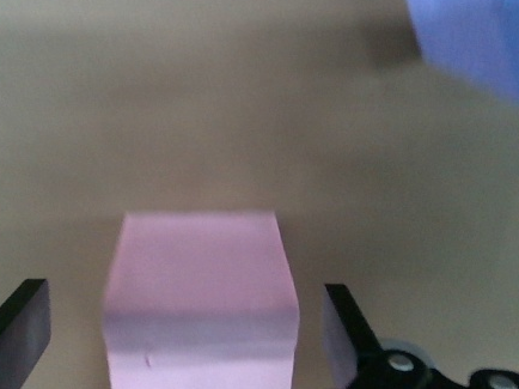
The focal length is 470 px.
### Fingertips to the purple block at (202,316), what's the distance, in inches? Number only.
1

